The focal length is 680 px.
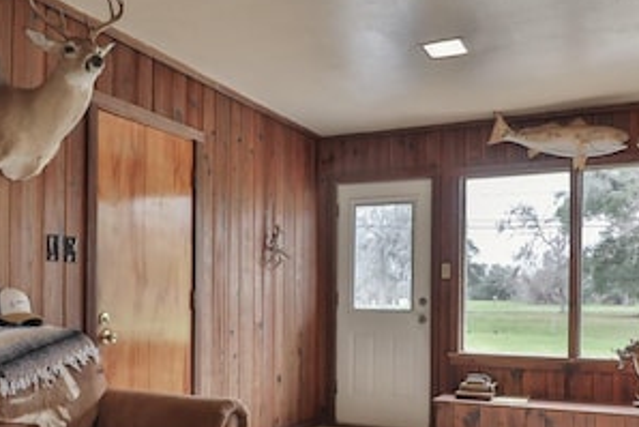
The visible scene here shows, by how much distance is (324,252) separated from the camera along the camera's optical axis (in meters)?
6.04

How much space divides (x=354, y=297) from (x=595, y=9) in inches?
125

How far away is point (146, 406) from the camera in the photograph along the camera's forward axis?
290 cm

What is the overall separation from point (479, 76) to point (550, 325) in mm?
2057

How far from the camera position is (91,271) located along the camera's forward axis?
3489mm

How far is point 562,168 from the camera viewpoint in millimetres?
5364

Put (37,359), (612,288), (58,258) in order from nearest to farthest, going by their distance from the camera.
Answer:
1. (37,359)
2. (58,258)
3. (612,288)

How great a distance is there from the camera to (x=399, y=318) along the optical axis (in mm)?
5736

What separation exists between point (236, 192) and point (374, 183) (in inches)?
59.5

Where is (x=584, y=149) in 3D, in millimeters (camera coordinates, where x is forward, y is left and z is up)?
(5076, -1919, 447)

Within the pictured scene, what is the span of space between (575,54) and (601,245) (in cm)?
171

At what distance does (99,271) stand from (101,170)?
54 cm

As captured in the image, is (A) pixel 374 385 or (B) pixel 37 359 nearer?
(B) pixel 37 359

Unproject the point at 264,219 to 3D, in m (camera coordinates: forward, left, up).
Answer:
(5.24, 0.42, -0.06)

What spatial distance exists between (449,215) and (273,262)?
1518 millimetres

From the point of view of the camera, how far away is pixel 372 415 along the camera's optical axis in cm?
573

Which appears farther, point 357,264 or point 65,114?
point 357,264

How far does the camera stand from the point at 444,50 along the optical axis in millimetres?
4024

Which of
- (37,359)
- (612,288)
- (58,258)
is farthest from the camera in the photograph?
(612,288)

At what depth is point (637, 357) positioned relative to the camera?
184 inches

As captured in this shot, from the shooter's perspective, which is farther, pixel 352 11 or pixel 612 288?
pixel 612 288

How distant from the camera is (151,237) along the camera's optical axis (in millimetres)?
4008

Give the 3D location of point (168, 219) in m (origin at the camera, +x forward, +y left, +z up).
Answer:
(4.17, 0.93, -0.05)
